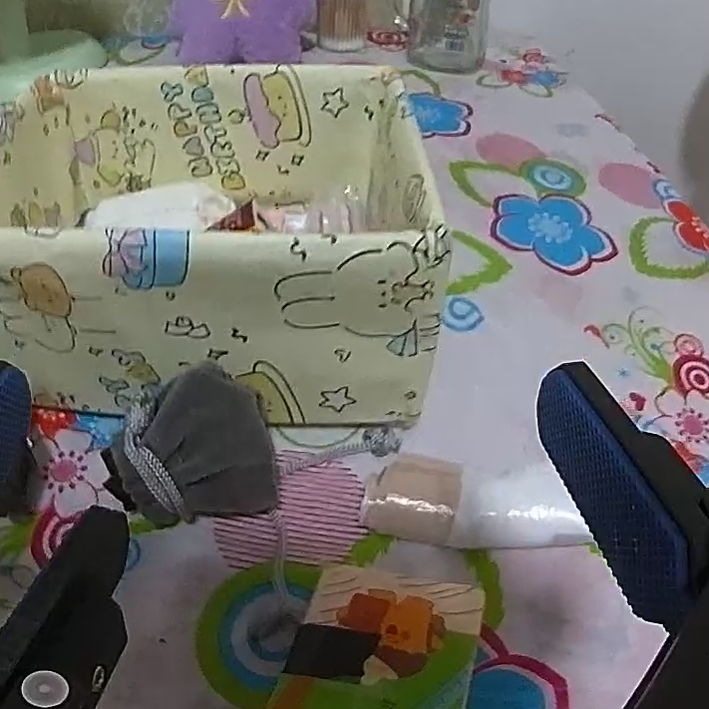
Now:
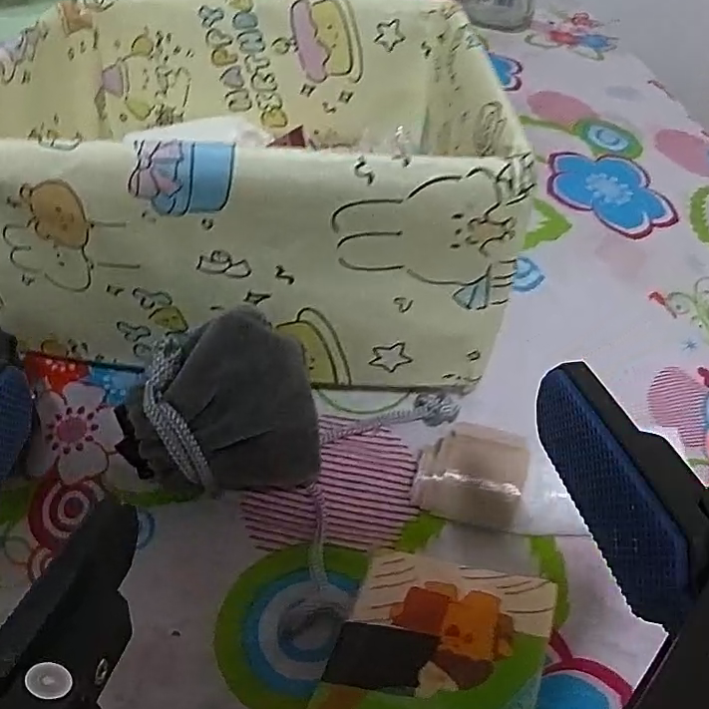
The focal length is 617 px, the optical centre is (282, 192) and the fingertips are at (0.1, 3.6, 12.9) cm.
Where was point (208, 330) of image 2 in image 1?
[177, 382]
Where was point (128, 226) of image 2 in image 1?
[103, 299]
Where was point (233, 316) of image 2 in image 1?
[198, 370]
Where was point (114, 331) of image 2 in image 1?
[97, 384]
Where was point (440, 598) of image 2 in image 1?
[380, 602]
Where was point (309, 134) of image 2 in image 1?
[262, 201]
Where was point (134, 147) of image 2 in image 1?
[105, 235]
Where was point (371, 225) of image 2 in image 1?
[308, 292]
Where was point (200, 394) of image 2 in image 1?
[172, 437]
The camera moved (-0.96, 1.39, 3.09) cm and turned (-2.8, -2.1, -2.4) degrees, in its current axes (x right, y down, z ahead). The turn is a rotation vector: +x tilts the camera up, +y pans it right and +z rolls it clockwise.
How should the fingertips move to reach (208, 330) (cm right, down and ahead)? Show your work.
Same point in image 1: (177, 382)
Lens distortion: too large to triangulate
Depth by eye ≈ 17.8 cm
Right of the camera = (x - centre x) × depth / focal length = (208 - 282) × 17.8 / 617 = -2.1 cm
Down from the camera = (y - centre y) × depth / focal length = (330 - 192) × 17.8 / 617 = 4.0 cm
Offset = (right, down, depth) - fingertips = (-2.1, 4.0, 17.8) - (0.1, 3.6, 12.9) = (-2.2, 0.4, 4.9) cm
If I closed now, would that point be between the fingertips? no
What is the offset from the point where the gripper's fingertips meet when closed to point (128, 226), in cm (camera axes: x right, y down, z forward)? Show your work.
Same point in image 1: (103, 299)
Lens distortion: too large to triangulate
Depth by eye ≈ 17.2 cm
Right of the camera = (x - centre x) × depth / focal length = (128 - 282) × 17.2 / 617 = -4.3 cm
Down from the camera = (y - centre y) × depth / focal length = (226 - 192) × 17.2 / 617 = 0.9 cm
Offset = (right, down, depth) - fingertips = (-4.3, 0.9, 17.2) - (0.1, 3.6, 12.9) = (-4.4, -2.7, 4.3) cm
If I closed now, would that point be between the fingertips? no
